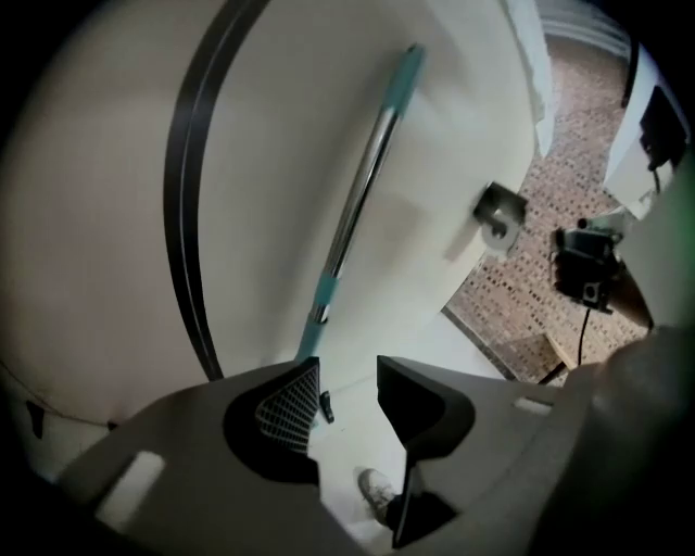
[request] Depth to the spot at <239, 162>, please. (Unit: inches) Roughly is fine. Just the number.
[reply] 4
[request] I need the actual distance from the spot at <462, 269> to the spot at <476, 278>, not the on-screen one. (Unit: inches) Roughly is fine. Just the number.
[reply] 67
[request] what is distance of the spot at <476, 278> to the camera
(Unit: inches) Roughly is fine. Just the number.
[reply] 71
